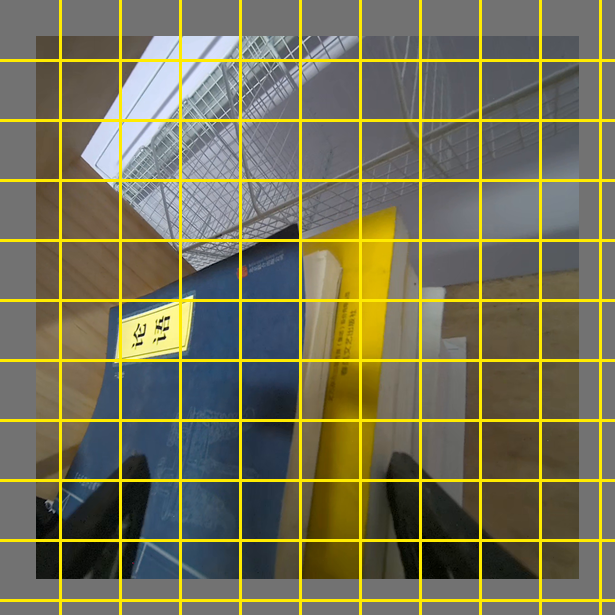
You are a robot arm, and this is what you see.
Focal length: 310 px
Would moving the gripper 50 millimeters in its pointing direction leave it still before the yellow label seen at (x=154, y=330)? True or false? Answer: true
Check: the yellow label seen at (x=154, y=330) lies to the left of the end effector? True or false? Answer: true
